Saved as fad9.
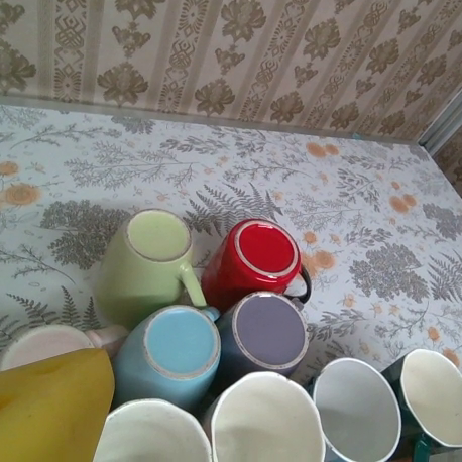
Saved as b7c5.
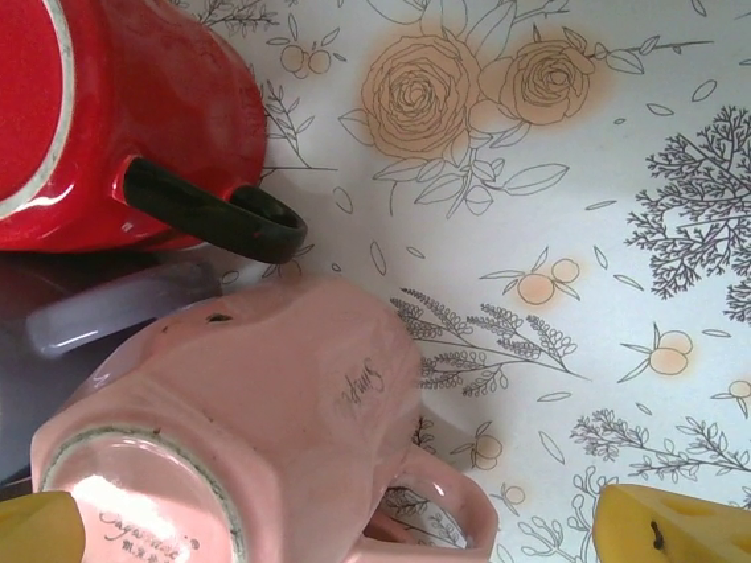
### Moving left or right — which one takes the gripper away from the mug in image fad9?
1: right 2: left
1

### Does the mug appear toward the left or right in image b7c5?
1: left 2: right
1

